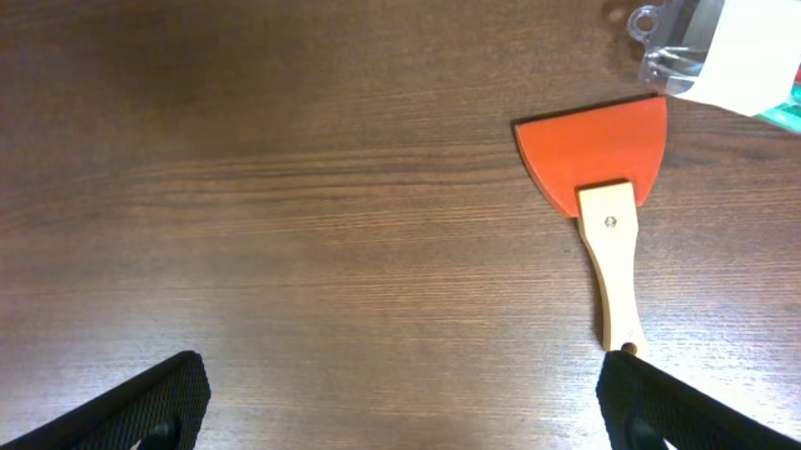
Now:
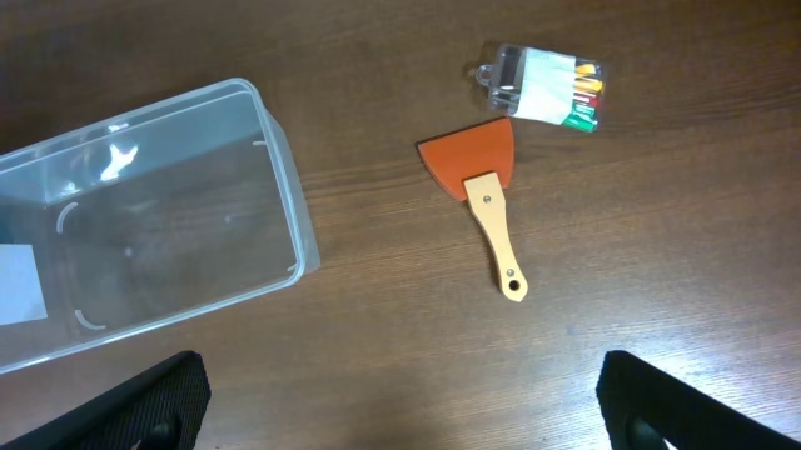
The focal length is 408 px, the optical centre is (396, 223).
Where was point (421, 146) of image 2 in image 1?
[519, 128]
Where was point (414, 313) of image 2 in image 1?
[478, 358]
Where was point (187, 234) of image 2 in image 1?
[189, 213]
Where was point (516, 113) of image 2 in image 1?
[684, 92]
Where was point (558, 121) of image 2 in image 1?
[751, 112]
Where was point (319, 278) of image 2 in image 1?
[355, 294]
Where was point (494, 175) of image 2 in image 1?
[628, 187]
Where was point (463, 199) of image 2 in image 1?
[573, 216]
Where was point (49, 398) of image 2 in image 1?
[35, 383]
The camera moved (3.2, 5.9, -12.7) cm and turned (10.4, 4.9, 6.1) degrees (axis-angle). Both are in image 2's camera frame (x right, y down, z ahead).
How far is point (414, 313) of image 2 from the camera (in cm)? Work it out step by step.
Same point in image 1: (478, 358)
Lens distortion: small
Without the rotation = (478, 358) rotated by (-10.4, -4.9, -6.1) degrees = (466, 435)
Shift in y = 435 - 313 = 122 px
Pixels from centre = 435 - 223 = 212 px
Depth = (focal length * move down - pixels from centre * move ahead) / shift = (408 * 5.9 - 212 * (-12.7)) / 122 = (2407.2 - (-2692.4)) / 122 = 5099.6 / 122 = 41.8 cm
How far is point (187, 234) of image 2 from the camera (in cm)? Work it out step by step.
Same point in image 1: (189, 213)
Lens distortion: small
Without the rotation = (189, 213) rotated by (-10.4, -4.9, -6.1) degrees = (143, 315)
Shift in y = 315 - 234 = 81 px
Pixels from centre = 315 - 223 = 92 px
Depth = (focal length * move down - pixels from centre * move ahead) / shift = (408 * 5.9 - 92 * (-12.7)) / 81 = (2407.2 - (-1168.4)) / 81 = 3575.6 / 81 = 44.1 cm
